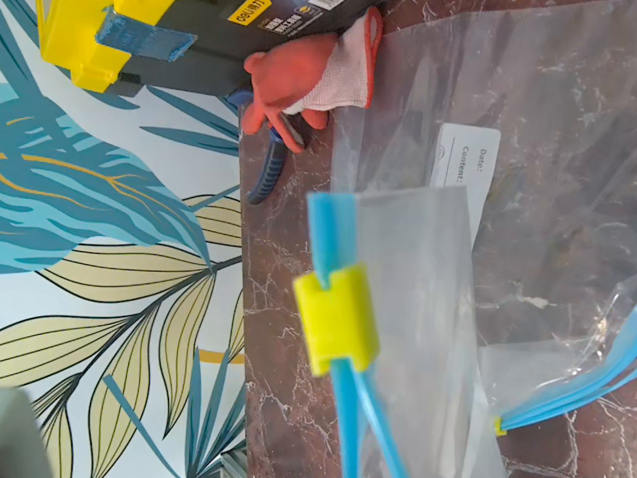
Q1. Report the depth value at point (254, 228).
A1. 0.558 metres.

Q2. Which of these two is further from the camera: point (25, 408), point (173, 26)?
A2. Point (173, 26).

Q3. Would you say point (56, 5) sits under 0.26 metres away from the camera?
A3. No.

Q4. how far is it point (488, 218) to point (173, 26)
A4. 0.270 metres.

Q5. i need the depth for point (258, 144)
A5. 0.535 metres.

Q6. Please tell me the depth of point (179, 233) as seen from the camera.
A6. 0.636 metres.

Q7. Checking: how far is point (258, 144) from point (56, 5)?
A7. 0.199 metres.

